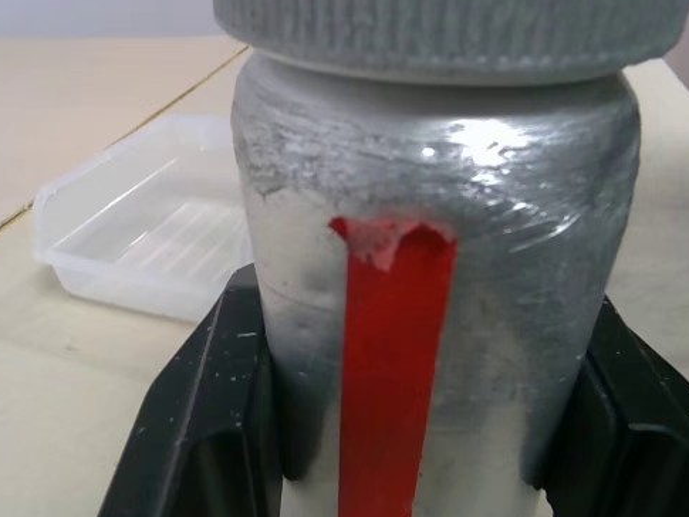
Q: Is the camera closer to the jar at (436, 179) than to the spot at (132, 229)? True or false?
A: True
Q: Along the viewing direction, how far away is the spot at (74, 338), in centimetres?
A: Along the camera's viewing axis, the spot at (74, 338) is 22.0 cm out.
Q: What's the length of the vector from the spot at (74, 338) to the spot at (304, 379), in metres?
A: The Euclidean distance from the spot at (74, 338) to the spot at (304, 379) measures 0.185 m.
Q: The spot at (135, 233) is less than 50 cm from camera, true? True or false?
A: True
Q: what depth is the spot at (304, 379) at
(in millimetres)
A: Relative to the camera, the spot at (304, 379) sits at a depth of 66 mm.
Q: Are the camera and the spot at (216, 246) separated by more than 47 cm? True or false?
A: False
